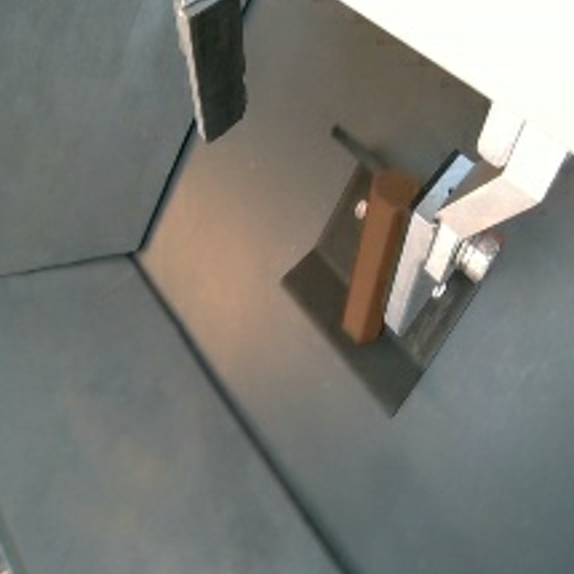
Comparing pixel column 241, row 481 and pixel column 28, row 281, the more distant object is pixel column 28, row 281.
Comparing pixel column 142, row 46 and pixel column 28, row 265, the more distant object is pixel column 28, row 265.
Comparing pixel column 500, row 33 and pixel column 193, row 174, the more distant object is pixel column 193, row 174.
